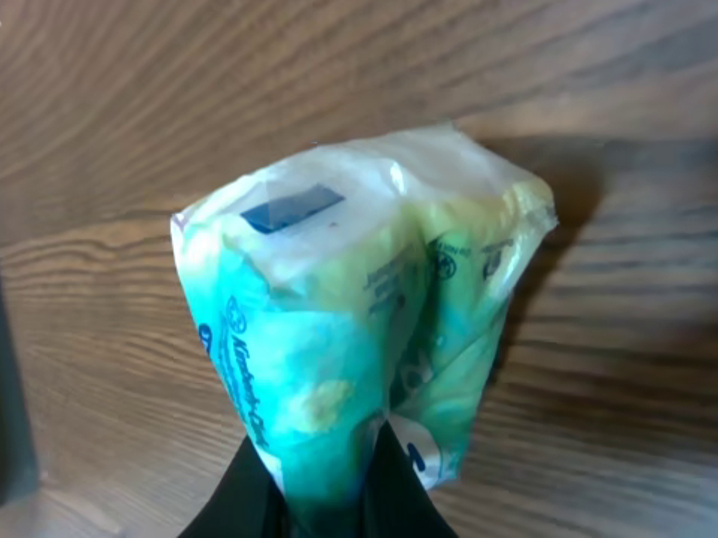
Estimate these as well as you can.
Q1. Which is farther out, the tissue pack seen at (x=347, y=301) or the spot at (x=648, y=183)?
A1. the spot at (x=648, y=183)

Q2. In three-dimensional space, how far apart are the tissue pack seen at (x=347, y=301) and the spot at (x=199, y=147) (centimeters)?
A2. about 12.1 cm

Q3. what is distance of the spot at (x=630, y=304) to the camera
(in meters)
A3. about 0.091 m

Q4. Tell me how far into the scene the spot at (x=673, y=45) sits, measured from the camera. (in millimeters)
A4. about 81 mm

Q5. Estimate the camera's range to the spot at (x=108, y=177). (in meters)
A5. about 0.200 m

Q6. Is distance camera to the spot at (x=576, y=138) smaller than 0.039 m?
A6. no

